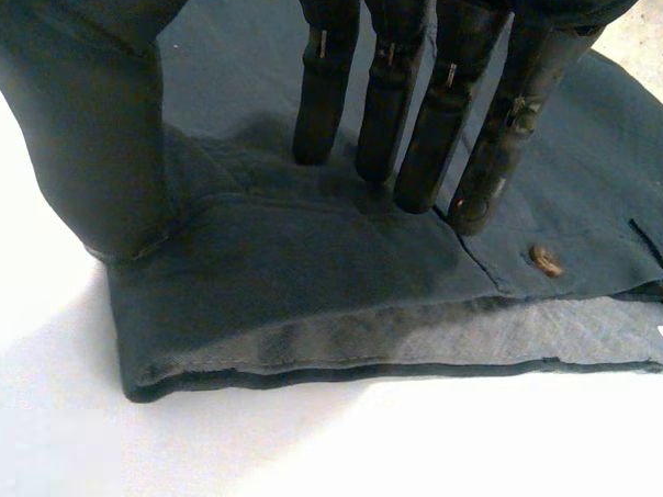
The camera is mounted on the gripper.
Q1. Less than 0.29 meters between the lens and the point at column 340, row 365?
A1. Yes

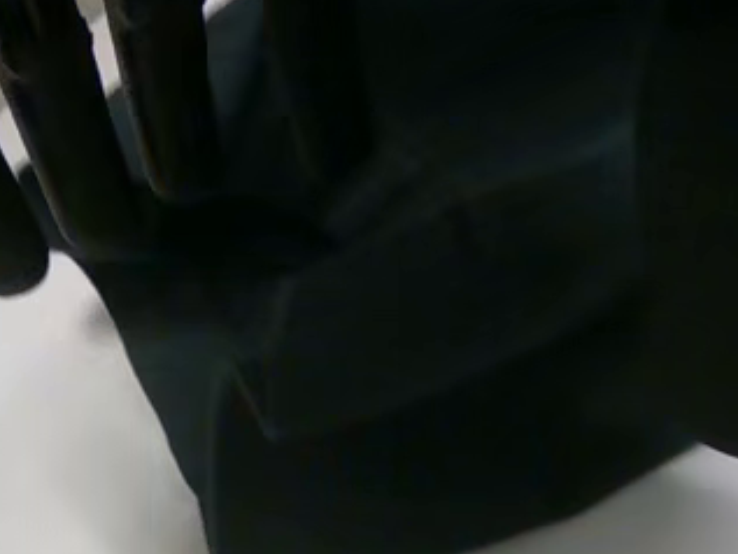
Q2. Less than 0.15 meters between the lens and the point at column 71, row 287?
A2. No

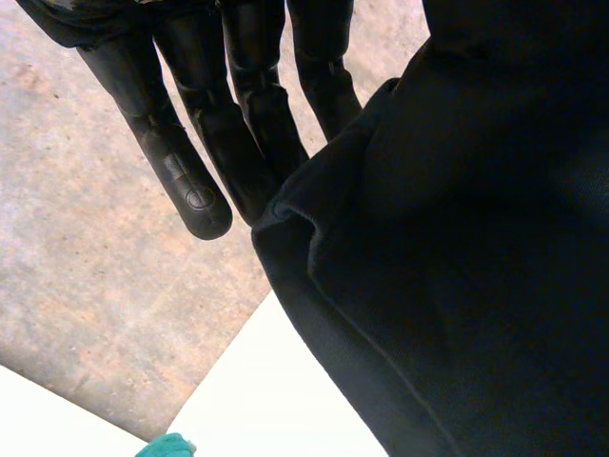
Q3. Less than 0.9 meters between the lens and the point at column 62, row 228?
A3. Yes

